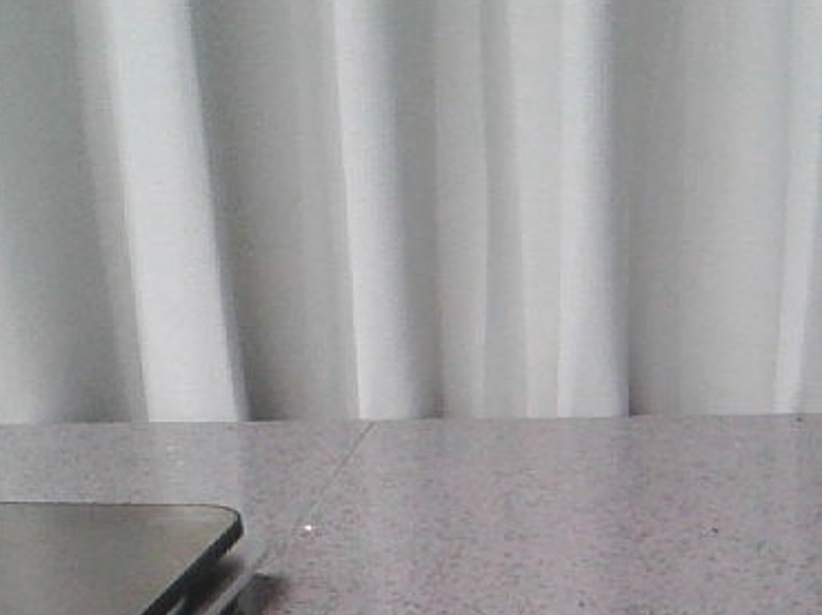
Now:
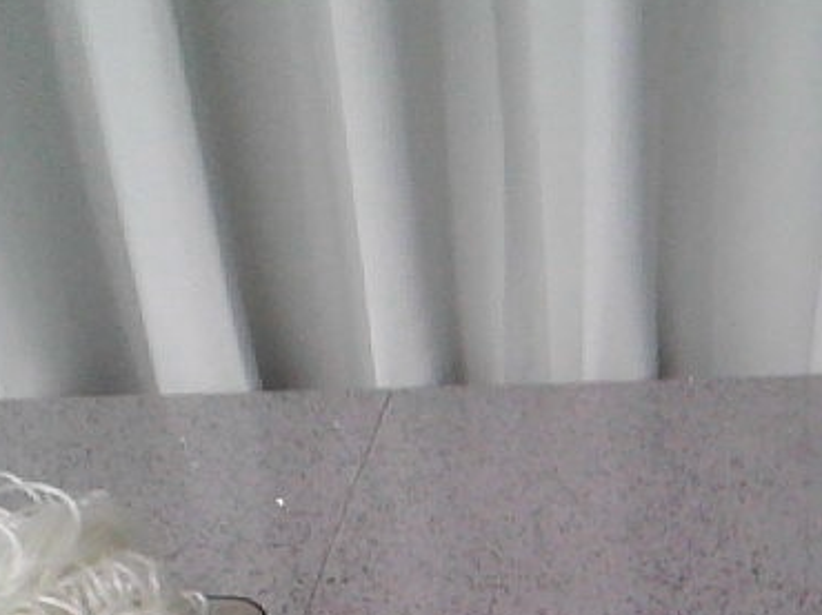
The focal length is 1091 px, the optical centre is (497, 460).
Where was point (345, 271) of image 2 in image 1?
[336, 312]
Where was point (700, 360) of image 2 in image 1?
[669, 404]
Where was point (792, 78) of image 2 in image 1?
[746, 137]
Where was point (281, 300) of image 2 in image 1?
[273, 340]
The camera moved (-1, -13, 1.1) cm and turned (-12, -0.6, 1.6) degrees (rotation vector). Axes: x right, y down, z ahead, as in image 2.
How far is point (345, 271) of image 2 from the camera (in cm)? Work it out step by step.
Same point in image 1: (336, 312)
Lens distortion: small
With the camera's turn undone = (336, 312) rotated by (12, 0.6, -1.6) degrees = (332, 74)
Disparity in y = 74 - 271 = -197 px
Pixels from centre = 74 - 460 = -386 px
Depth = (focal length · move down - pixels from centre · move ahead) / disparity = (1091 · (-13) - (-386) · 1.1) / (-197) = (-14183 - (-424.6)) / (-197) = -13758.4 / (-197) = 69.8 cm
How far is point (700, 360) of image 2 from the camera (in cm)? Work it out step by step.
Same point in image 1: (669, 404)
Lens distortion: small
With the camera's turn undone = (669, 404) rotated by (12, 0.6, -1.6) degrees = (682, 163)
Disparity in y = 163 - 360 = -197 px
Pixels from centre = 163 - 460 = -297 px
Depth = (focal length · move down - pixels from centre · move ahead) / disparity = (1091 · (-13) - (-297) · 1.1) / (-197) = (-14183 - (-326.7)) / (-197) = -13856.3 / (-197) = 70.3 cm
